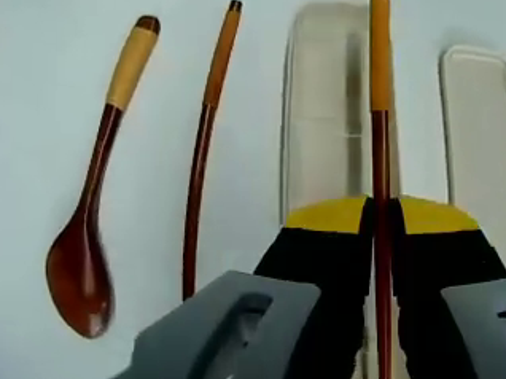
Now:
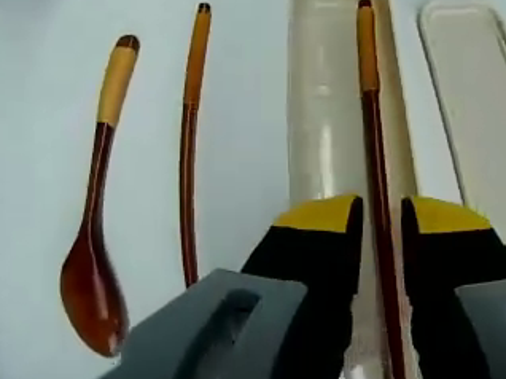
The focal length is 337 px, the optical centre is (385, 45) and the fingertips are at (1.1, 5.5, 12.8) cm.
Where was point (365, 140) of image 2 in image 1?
[372, 162]
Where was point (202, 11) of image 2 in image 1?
[233, 9]
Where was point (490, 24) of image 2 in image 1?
[503, 76]
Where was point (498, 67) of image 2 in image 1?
[503, 120]
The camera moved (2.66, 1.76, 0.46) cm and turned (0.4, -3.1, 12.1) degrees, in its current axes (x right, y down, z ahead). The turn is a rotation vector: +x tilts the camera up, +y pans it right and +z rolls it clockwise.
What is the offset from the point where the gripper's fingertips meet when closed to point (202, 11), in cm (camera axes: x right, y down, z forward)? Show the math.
In image 1: (233, 9)
Lens distortion: too large to triangulate
Depth ~ 17.0 cm
Right of the camera ~ -10.3 cm
Down from the camera ~ -1.9 cm
From the fingertips = (right, down, depth) - fingertips = (-10.3, -1.9, 17.0) - (1.1, 5.5, 12.8) = (-11.4, -7.4, 4.2) cm
Between the fingers? no
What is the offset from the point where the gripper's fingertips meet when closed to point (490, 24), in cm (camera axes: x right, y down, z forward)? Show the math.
In image 1: (503, 76)
Lens distortion: small
Without the rotation = (503, 76) rotated by (-0.4, 3.1, -12.1) degrees = (528, 51)
Parallax in x = 528 - 490 = 38 px
Pixels from centre = 528 - 385 = 143 px
Depth = (focal length * move right - pixels from centre * move ahead) / parallax = (337 * 2.66 - 143 * 0.46) / 38 = (896.42 - 65.78) / 38 = 830.64 / 38 = 21.9 cm
Right of the camera ~ 7.1 cm
Down from the camera ~ -1.4 cm
From the fingertips = (right, down, depth) - fingertips = (7.1, -1.4, 21.9) - (1.1, 5.5, 12.8) = (6.0, -6.9, 9.1) cm
Between the fingers? no
